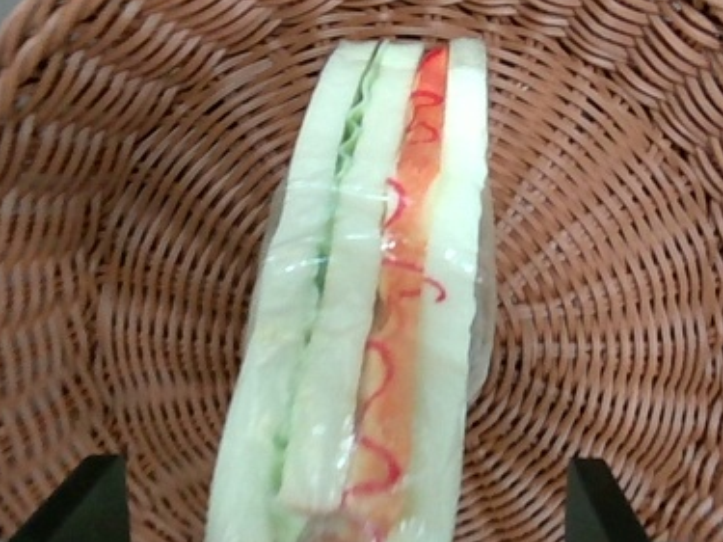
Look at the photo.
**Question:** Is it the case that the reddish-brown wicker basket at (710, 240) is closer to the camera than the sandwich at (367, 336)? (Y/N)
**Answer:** N

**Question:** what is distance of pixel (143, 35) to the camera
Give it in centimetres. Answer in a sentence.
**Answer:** From the viewpoint of this photo, pixel (143, 35) is 21.6 centimetres away.

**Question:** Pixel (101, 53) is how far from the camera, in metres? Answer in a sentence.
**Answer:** In camera coordinates, pixel (101, 53) has a depth of 0.214 metres.

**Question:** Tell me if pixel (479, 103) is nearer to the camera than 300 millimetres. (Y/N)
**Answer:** Y

